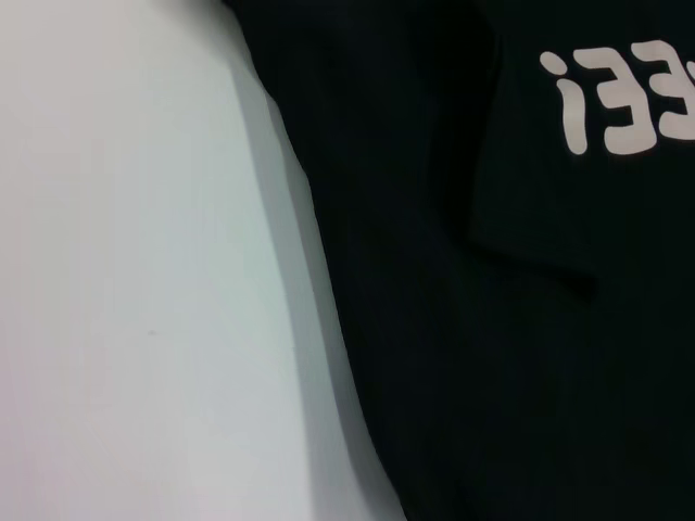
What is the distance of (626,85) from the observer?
305 mm

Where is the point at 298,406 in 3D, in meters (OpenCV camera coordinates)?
(-0.013, 0.043, 0.202)

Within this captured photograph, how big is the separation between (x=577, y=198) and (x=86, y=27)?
0.625 feet

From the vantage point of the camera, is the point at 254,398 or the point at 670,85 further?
the point at 670,85

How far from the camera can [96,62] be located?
210mm

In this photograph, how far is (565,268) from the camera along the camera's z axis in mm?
241

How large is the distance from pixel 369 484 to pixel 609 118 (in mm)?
193

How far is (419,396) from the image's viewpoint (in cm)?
20.5

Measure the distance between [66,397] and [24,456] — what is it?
17 mm

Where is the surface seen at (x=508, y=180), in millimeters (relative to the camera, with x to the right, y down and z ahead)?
(62, -31, 246)

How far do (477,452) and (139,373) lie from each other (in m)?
0.104

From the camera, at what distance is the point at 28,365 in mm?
176

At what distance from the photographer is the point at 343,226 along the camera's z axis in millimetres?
216

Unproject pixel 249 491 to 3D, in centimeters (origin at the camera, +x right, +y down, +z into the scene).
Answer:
(-2.6, 6.4, 18.8)

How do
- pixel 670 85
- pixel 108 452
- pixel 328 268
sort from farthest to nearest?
pixel 670 85 > pixel 328 268 > pixel 108 452

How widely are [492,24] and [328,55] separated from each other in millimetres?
86

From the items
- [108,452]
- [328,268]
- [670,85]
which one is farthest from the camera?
[670,85]

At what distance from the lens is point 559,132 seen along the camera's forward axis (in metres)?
0.276

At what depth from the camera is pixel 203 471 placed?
7.29 inches

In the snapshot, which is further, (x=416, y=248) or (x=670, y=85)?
(x=670, y=85)

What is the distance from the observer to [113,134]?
205mm

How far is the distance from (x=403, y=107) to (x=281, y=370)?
0.108 metres

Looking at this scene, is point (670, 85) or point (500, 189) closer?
point (500, 189)
